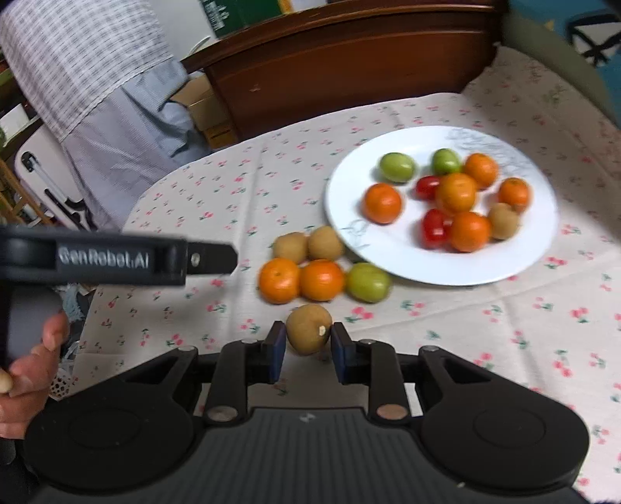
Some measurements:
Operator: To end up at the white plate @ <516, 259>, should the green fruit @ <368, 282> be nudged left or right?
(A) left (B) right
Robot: B
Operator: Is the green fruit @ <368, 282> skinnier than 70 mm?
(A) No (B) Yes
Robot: B
